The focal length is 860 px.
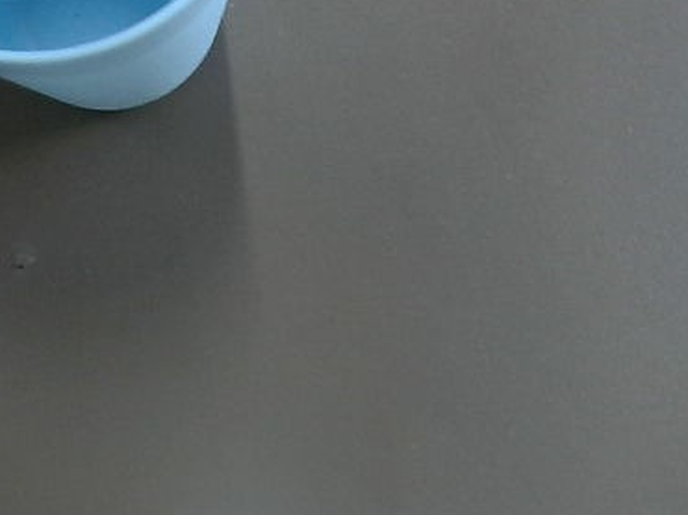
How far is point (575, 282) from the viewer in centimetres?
22.8

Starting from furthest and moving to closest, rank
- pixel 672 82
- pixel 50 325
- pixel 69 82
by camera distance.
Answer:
1. pixel 672 82
2. pixel 50 325
3. pixel 69 82

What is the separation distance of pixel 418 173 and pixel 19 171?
0.336ft

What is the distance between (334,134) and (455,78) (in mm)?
35

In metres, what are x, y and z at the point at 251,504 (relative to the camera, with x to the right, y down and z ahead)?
(-0.024, 0.063, 0.216)

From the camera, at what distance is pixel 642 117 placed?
9.15 inches

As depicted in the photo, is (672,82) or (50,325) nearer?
(50,325)

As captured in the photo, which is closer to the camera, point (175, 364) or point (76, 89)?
point (76, 89)

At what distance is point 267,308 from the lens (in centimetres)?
21.9

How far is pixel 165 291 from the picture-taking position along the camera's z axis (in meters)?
0.217

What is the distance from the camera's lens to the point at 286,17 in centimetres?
22.4

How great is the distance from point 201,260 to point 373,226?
0.045 meters

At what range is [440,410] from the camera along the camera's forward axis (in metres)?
0.223

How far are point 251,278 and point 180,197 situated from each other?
2.8 centimetres

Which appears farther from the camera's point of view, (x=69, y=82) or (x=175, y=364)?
(x=175, y=364)

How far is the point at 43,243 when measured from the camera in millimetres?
214

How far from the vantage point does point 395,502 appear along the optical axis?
0.220 metres

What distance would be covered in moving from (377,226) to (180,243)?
5.1cm

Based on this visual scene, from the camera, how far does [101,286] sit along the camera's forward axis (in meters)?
0.215

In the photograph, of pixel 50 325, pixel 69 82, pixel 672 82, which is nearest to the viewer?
pixel 69 82

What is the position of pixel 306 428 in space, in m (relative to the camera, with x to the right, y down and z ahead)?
(-0.010, 0.044, 0.219)

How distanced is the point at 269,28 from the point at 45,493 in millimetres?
132

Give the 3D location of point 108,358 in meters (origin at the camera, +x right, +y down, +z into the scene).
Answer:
(-0.060, 0.026, 0.214)
